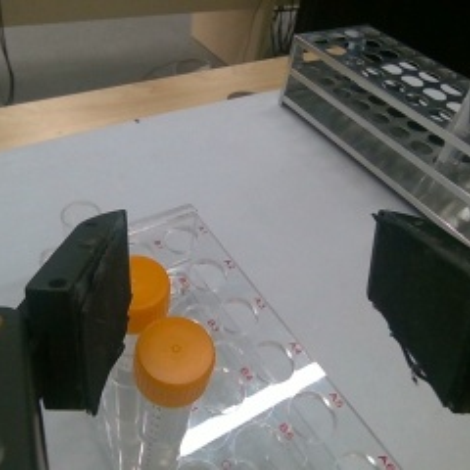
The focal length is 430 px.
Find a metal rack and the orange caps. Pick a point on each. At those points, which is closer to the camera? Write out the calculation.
Metal rack: pixel (420, 108), depth ≈ 32.1 cm
Orange caps: pixel (175, 349), depth ≈ 10.6 cm
Depths: 10.6 < 32.1
Closer to the camera: orange caps
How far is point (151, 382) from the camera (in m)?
0.102
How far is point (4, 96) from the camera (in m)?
1.602
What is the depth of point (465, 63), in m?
1.047
